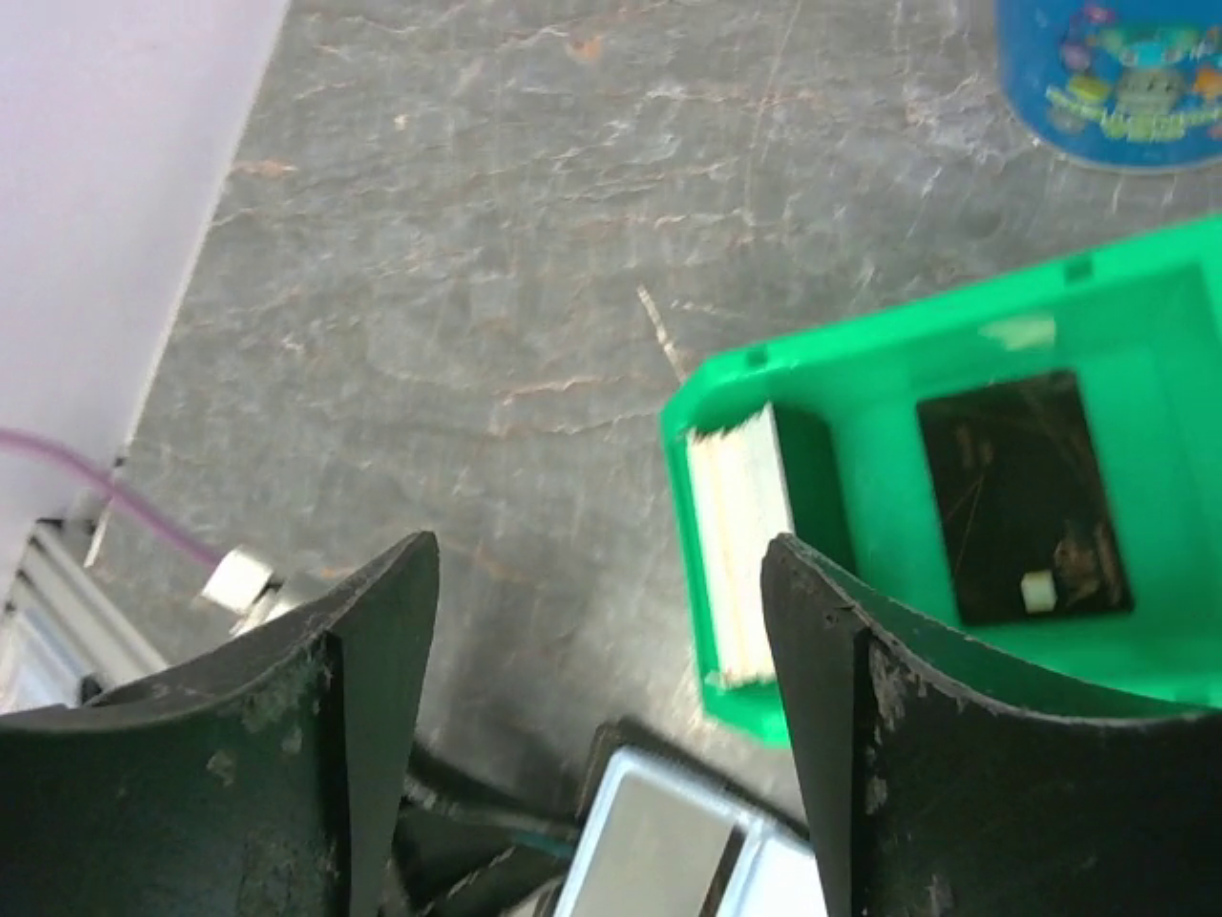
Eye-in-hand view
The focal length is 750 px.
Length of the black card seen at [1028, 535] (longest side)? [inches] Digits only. 3.2
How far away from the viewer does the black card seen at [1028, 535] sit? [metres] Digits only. 0.259
